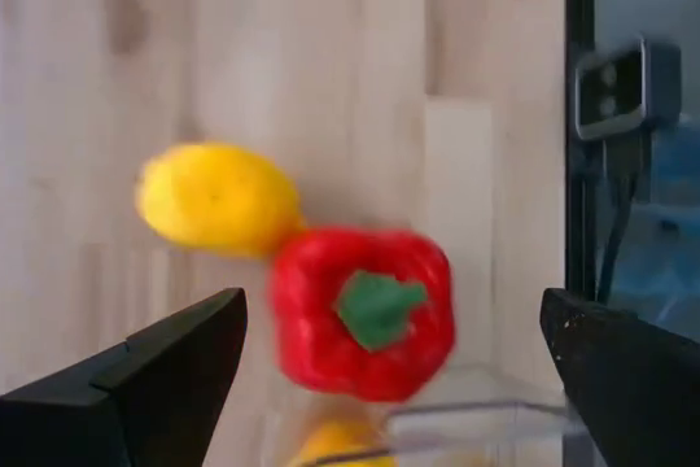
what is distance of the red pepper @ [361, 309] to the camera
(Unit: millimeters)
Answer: About 151 mm.
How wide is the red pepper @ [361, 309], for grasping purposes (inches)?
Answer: About 2.6 in.
